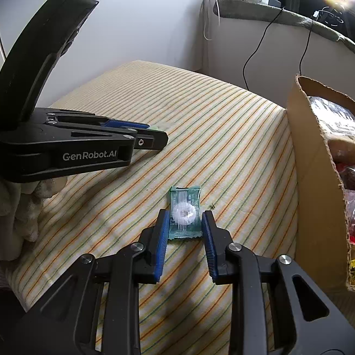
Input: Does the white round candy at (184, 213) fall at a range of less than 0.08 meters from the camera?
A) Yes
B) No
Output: B
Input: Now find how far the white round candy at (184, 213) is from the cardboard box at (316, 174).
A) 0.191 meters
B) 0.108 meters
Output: B
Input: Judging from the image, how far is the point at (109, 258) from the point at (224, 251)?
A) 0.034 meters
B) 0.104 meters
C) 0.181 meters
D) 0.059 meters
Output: D
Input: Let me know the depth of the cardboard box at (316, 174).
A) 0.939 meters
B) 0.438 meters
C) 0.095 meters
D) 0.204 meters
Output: C
